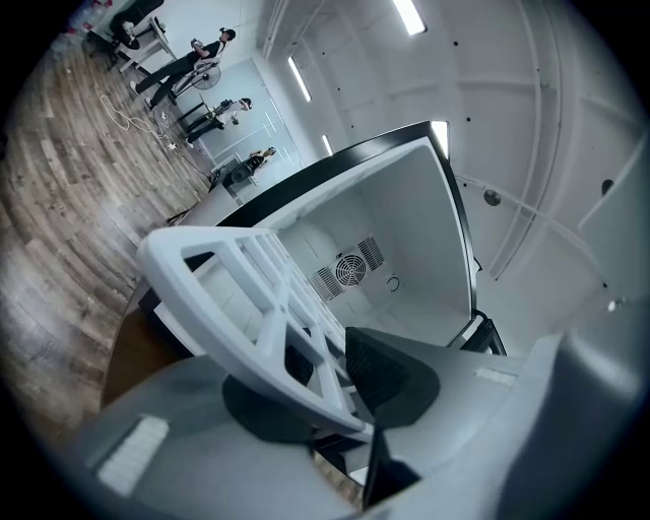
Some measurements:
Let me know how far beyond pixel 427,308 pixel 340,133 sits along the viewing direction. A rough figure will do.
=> about 2984 mm
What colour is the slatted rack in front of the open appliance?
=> The slatted rack is white.
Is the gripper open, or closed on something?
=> Closed on a slatted rack
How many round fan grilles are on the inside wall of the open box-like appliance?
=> One
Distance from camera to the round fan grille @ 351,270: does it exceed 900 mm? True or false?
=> false
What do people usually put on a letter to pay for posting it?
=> A postage stamp
